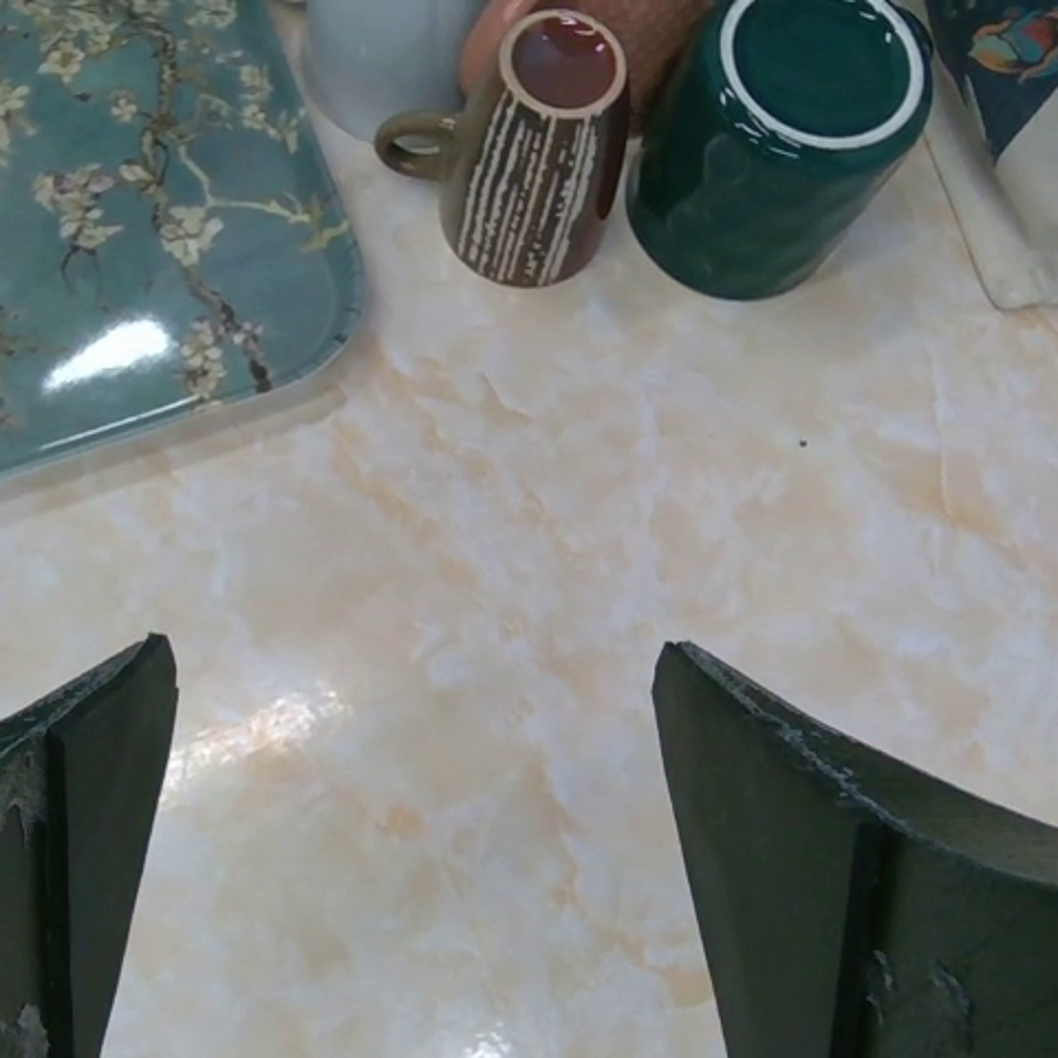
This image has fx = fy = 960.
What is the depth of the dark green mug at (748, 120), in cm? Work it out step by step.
True size ≈ 8.0 cm
Edge pixels: (673, 75), (873, 195)
Size in pixels = √((873 - 673)² + (195 - 75)²) = 233 px
Depth = focal length × true size / size in pixels = 960 × 8.0 / 233 = 33.0 cm
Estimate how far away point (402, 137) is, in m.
0.355
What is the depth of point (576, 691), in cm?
34.1
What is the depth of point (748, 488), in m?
0.365
